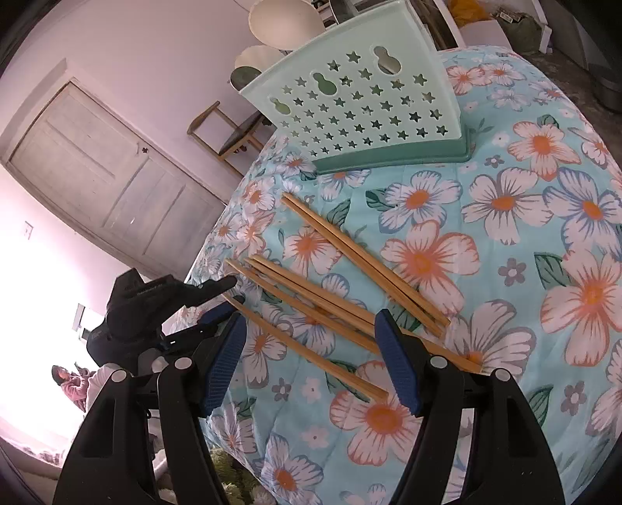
- Where along the depth axis is the wooden chopsticks at (365, 264), counting from the camera? Roughly is fine.
- 170mm, roughly.
- Estimate the distance that separates the point at (170, 175) and the point at (267, 342). Roughly is fine.
- I get 1854mm.
- Let me know the depth of the floral tabletop at (505, 241). Roughly is fine.
- 109mm from the camera.
- Is the mint holder at (361, 113) located more distant from the camera compared to the point at (391, 307)? (yes/no)
- Yes.
- How far back from the lens is the point at (144, 222)? Roughly is fine.
- Looks like 1469mm.
- Which one's further back, the point at (190, 79) or the point at (282, 370)?
- Looks like the point at (190, 79).
- Measure how far the floral tabletop at (505, 241) and the wooden chopsticks at (365, 264) are from each other. Roughly is fine.
- ~101mm
